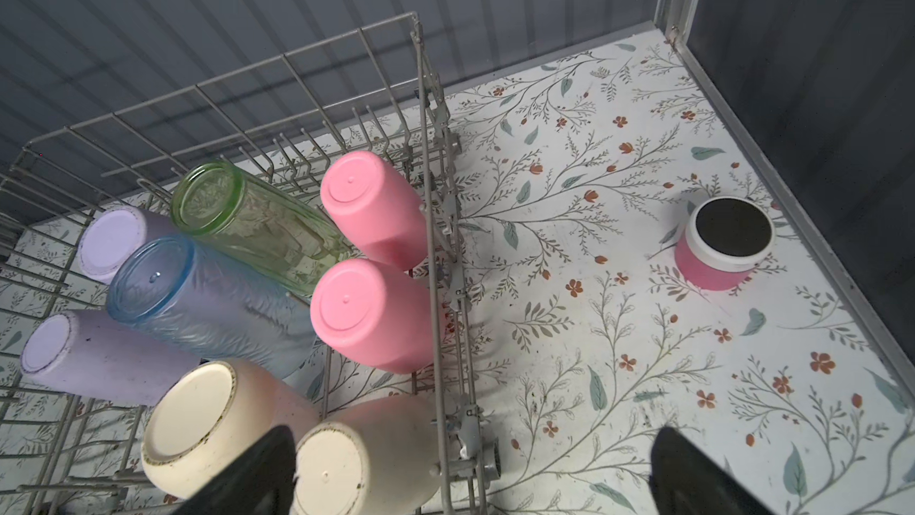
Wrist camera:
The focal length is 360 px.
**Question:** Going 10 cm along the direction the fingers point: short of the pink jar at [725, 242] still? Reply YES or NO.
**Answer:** YES

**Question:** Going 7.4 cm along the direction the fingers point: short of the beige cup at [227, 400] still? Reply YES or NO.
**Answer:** YES

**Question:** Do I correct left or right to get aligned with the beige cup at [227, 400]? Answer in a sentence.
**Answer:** Measured against the claw, the beige cup at [227, 400] lies left.

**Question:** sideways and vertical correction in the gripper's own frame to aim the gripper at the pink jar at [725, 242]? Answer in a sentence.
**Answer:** The alignment correction needed for the pink jar at [725, 242] in gripper coordinates is 20.8 cm to the right and 4.6 cm down.

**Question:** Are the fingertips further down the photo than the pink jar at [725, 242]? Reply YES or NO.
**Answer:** YES.

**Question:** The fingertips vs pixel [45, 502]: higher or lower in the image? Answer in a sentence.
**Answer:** The fingertips are higher in the image.

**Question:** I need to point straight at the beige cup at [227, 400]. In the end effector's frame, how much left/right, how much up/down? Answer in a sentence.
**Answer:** In the gripper's frame, pointing the fingers straight at the beige cup at [227, 400] calls for a shift of 16.9 cm to the left and 11.8 cm down.

